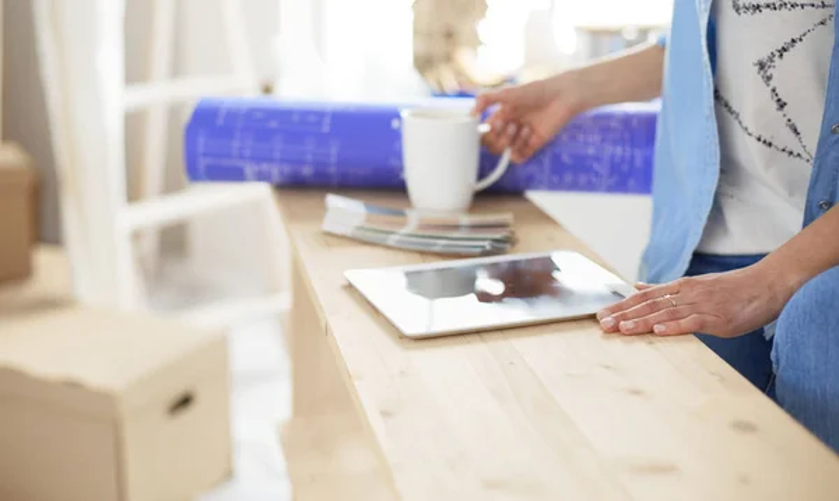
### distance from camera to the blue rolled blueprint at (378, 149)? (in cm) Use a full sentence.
From the viewpoint of this photo, the blue rolled blueprint at (378, 149) is 158.3 cm away.

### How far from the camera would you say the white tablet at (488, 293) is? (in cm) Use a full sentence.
The white tablet at (488, 293) is at a depth of 127.6 cm.

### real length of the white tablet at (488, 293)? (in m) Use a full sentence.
Judging from the image, the white tablet at (488, 293) is about 0.231 m long.

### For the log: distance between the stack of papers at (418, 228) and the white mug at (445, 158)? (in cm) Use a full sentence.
The distance from the stack of papers at (418, 228) to the white mug at (445, 158) is 9.2 cm.

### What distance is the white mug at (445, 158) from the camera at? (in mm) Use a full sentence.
The white mug at (445, 158) is at a depth of 1506 mm.

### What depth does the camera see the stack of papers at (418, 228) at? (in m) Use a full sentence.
Relative to the camera, the stack of papers at (418, 228) sits at a depth of 1.456 m.

